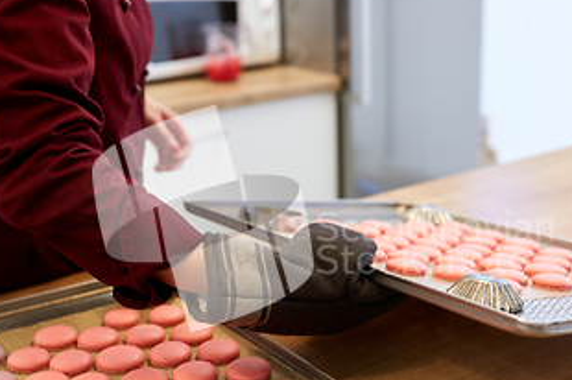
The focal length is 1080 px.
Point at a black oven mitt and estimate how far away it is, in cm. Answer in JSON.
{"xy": [292, 283], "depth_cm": 105.6}
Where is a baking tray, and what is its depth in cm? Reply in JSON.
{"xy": [534, 299], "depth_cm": 111.4}
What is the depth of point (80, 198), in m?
1.01
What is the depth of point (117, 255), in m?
1.04
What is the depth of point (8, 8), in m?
1.00
